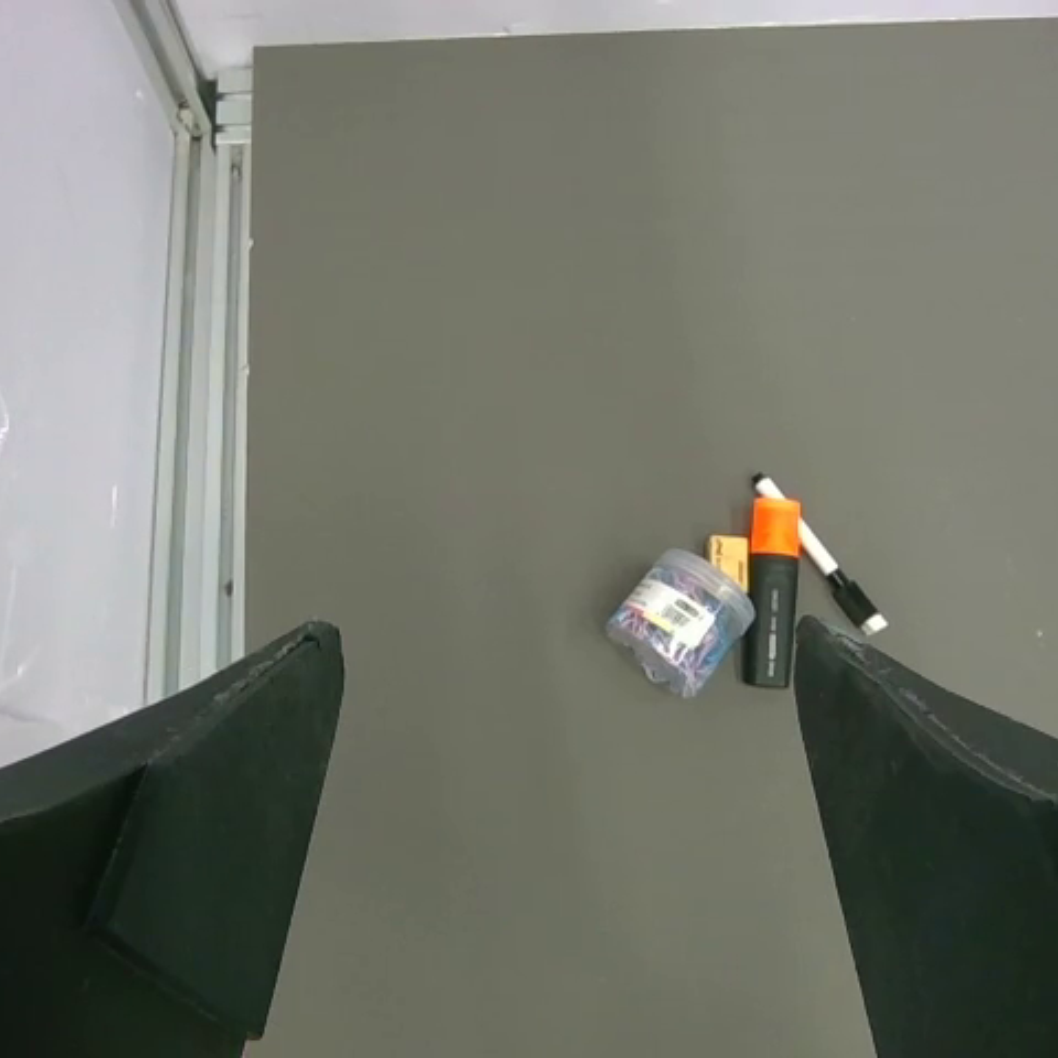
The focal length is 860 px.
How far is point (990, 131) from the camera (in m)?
0.62
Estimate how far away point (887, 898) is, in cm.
10.4
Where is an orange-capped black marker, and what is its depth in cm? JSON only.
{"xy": [774, 549], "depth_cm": 47.8}
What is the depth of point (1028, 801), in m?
0.07
